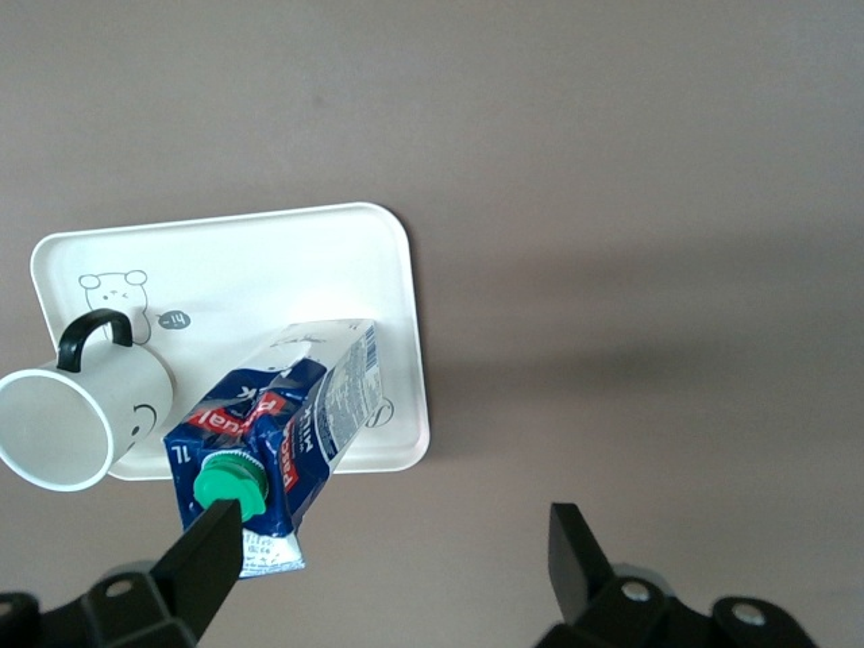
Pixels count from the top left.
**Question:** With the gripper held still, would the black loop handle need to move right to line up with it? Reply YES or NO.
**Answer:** YES.

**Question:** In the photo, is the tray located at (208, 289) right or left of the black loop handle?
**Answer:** Right.

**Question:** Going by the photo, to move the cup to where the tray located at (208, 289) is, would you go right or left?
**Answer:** Right.

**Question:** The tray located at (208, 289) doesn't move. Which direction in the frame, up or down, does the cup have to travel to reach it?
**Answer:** Up.

